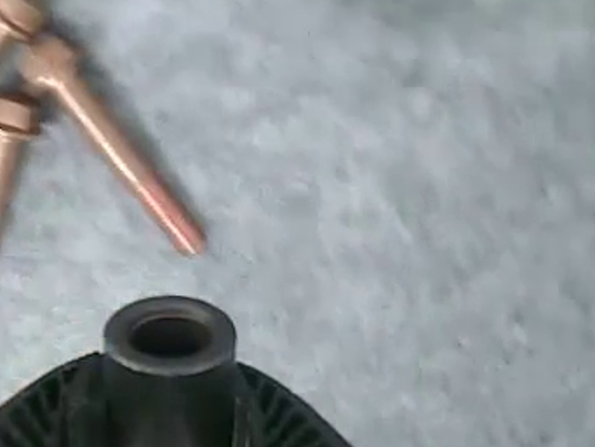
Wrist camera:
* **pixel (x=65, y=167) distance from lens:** 230 mm
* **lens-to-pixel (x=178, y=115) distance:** 228 mm
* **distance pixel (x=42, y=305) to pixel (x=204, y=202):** 61 mm
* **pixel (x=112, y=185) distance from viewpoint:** 232 mm
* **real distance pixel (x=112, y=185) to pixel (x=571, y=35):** 137 mm
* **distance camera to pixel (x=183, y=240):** 230 mm
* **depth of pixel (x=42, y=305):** 240 mm
